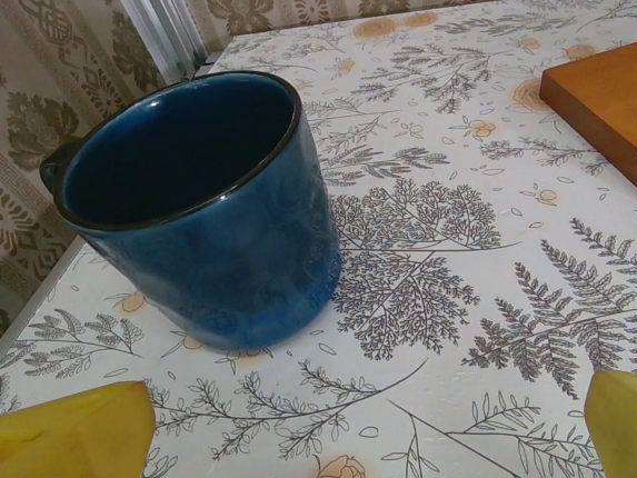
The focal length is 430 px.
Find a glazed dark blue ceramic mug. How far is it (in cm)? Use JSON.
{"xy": [206, 211], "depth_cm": 12.2}
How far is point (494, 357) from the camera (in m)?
0.17
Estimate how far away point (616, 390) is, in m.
0.08
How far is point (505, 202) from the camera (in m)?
0.22
